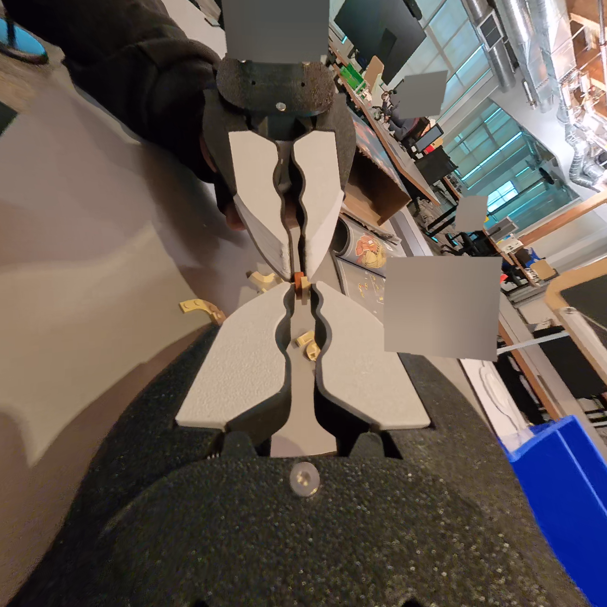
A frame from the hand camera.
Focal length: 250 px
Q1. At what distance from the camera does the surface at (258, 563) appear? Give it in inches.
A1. About 1.6 inches

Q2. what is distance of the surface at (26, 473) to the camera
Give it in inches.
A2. About 4.1 inches

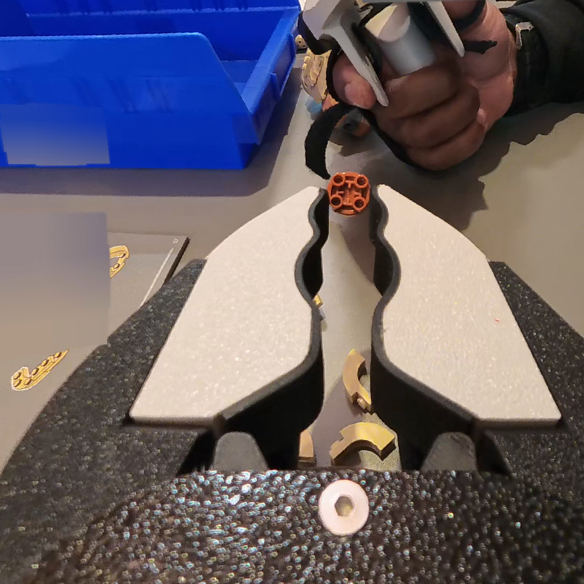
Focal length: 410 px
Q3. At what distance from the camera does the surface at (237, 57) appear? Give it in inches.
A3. About 16.4 inches

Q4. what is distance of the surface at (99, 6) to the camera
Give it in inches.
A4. About 15.9 inches

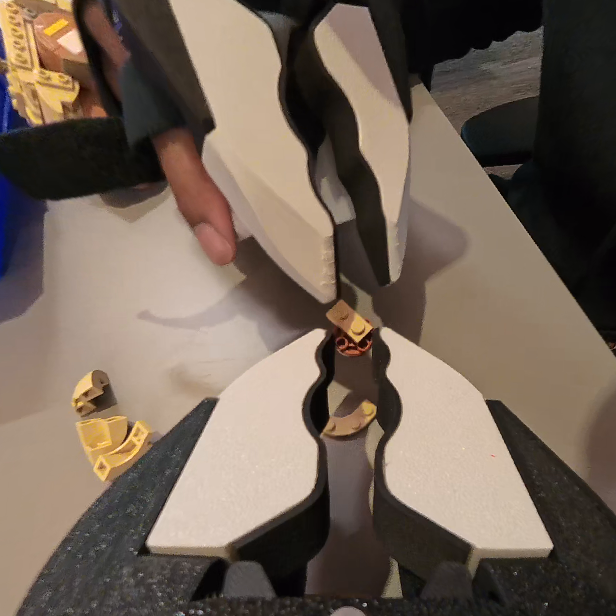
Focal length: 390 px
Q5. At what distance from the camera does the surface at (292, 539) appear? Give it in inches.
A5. About 2.5 inches

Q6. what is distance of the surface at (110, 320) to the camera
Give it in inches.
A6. About 8.6 inches

